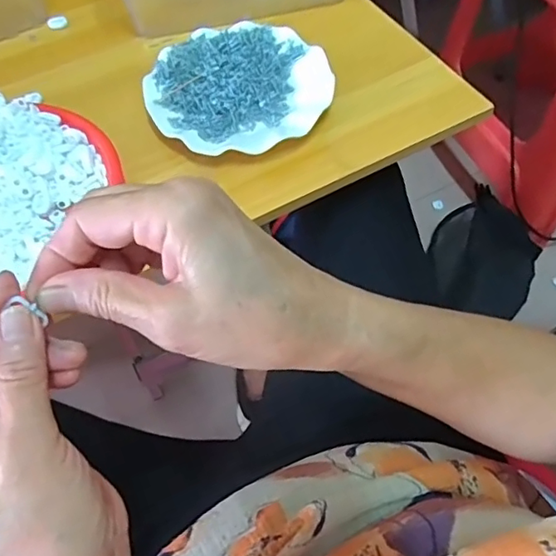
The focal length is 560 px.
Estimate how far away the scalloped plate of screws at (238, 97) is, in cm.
55.5
